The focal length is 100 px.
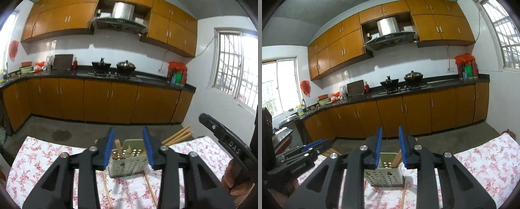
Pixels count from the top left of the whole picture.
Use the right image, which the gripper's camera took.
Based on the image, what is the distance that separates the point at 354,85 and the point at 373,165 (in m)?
2.073

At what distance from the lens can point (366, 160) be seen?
0.227ft

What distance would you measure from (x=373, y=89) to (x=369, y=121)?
70.4 cm

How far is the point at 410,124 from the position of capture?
143.3cm

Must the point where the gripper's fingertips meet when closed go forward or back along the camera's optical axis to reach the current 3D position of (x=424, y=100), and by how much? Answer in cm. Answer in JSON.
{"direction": "forward", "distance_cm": 116.0}

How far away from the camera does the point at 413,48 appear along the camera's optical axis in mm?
1598

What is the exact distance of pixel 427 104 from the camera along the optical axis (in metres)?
1.295

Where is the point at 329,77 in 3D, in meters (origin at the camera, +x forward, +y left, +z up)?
(2.089, 1.541, 0.694)

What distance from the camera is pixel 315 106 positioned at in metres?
1.871

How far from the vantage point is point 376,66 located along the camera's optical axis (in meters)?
1.818

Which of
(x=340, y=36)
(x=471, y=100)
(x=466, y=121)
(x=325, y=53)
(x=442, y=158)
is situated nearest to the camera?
(x=442, y=158)

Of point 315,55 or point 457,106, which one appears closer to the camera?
point 457,106

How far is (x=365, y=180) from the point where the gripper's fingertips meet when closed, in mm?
340

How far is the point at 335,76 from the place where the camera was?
205.0 centimetres

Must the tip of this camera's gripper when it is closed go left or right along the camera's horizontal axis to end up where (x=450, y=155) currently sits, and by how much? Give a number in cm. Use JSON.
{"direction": "right", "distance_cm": 4.9}

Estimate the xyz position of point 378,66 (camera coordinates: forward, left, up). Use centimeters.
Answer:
(181.2, 23.1, 73.9)

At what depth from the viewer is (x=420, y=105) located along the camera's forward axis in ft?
4.319

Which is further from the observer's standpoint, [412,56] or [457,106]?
[412,56]

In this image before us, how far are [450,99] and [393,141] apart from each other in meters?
1.081

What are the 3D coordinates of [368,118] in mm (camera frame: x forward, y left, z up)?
(1518, 336, -218)

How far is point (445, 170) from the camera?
5.4 cm

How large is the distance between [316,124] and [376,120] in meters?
1.118

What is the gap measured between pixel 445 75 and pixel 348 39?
191.0cm

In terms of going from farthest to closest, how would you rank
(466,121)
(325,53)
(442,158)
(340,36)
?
(325,53), (340,36), (466,121), (442,158)

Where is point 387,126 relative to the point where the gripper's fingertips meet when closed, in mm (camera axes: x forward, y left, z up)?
(1376, 38, -297)

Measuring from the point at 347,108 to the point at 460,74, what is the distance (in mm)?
2110

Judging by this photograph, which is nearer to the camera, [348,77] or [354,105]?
[354,105]
